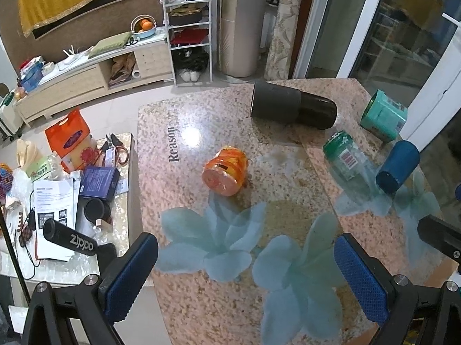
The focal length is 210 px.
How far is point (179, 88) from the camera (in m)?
1.57
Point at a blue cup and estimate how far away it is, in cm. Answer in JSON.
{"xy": [398, 166], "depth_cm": 35.1}
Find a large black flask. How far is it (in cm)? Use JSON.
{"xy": [293, 106], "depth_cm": 38.7}
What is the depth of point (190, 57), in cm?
149.3
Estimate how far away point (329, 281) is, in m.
0.29
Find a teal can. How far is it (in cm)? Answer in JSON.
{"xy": [384, 115], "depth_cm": 39.3}
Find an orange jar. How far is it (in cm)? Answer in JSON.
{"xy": [226, 171], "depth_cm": 30.2}
